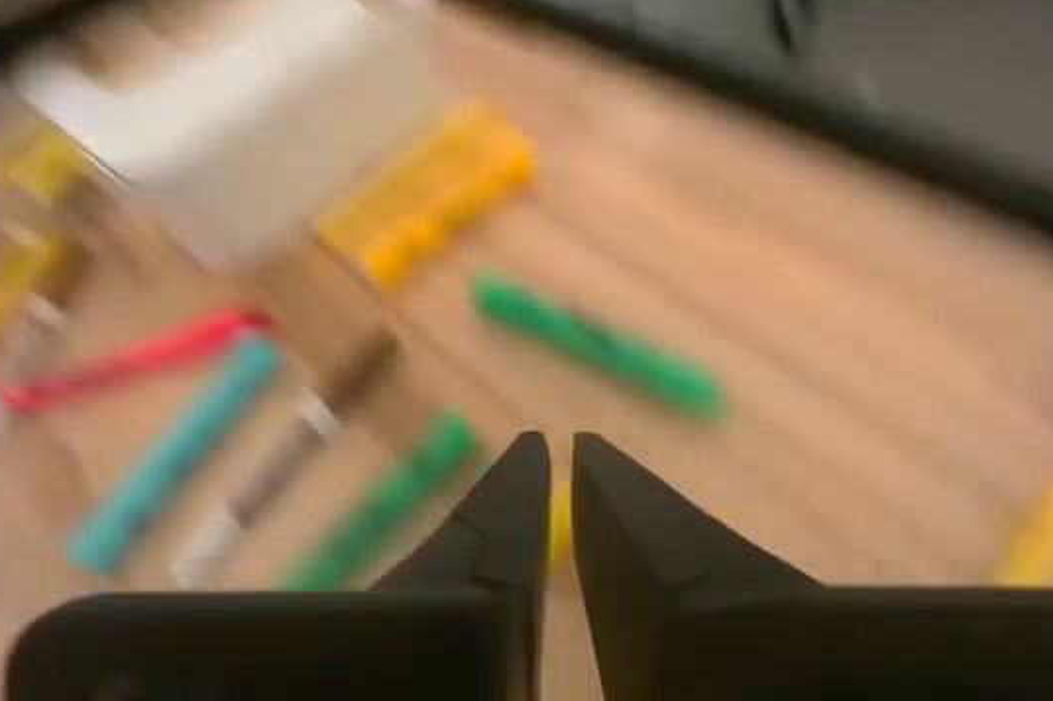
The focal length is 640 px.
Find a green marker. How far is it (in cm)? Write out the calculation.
Location: (513, 307)
Endpoints: (474, 286), (723, 403)
Size in pixels = √((723 − 474)² + (403 − 286)²) = 275 px
Real size ≈ 12.6 cm
Distance from the camera = focal length × real size ÷ size in pixels = 640 × 12.6 ÷ 275 = 29.3 cm
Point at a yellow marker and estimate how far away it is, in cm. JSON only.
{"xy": [1050, 544], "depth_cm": 21.3}
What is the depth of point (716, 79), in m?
0.373
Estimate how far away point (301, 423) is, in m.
0.290
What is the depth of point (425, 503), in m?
0.259
